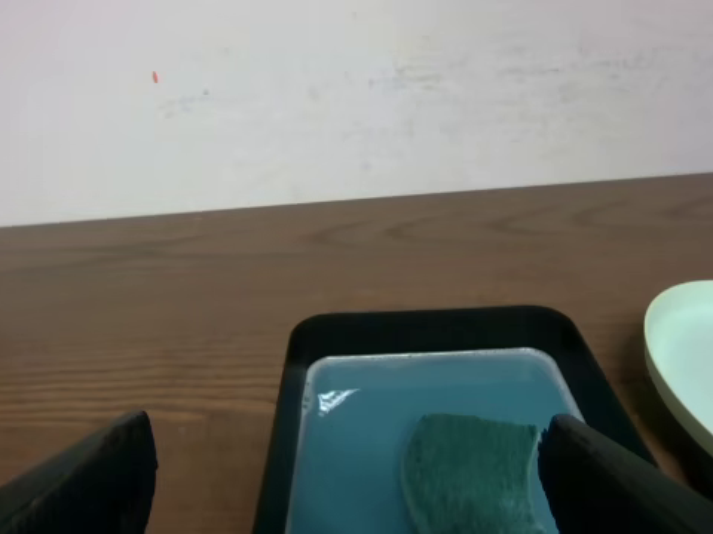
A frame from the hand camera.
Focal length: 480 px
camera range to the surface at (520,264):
459 millimetres.
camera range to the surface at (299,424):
300 millimetres.
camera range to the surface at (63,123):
556 millimetres.
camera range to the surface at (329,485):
267 millimetres.
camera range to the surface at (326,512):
253 millimetres.
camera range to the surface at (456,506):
227 millimetres.
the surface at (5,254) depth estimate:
551 millimetres.
